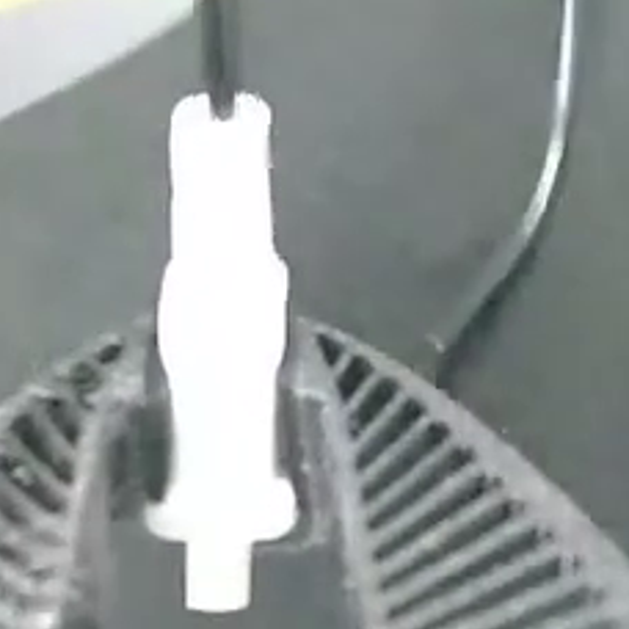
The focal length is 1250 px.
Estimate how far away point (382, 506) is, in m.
0.104
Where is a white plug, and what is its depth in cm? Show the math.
Location: (219, 241)
Endpoints: (158, 353), (285, 353)
Size in pixels = 285 − 158 = 127 px
Physical size ≈ 1.3 cm
Depth = focal length × physical size ÷ size in pixels = 1250 × 1.3 ÷ 127 = 12.8 cm
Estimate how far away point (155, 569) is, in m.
0.246
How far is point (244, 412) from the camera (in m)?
0.124
